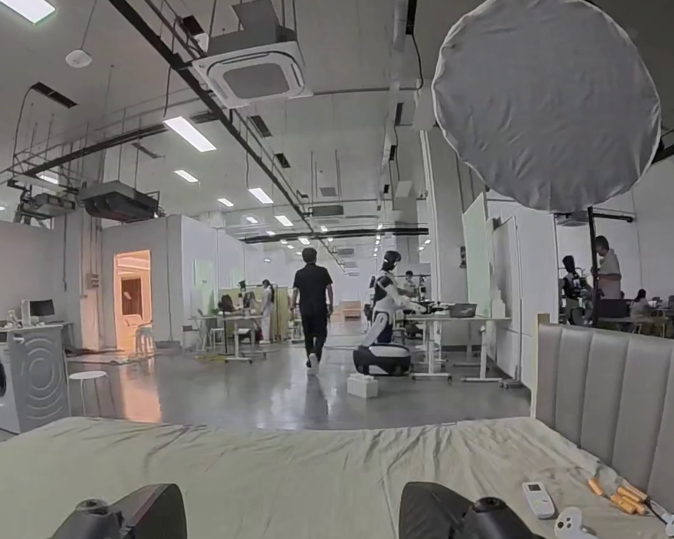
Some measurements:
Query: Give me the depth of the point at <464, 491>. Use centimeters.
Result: Depth: 70.1 cm.
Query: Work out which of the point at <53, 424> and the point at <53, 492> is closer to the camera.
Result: Looks like the point at <53, 492>.
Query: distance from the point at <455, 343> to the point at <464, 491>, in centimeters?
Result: The distance is about 515.1 cm.
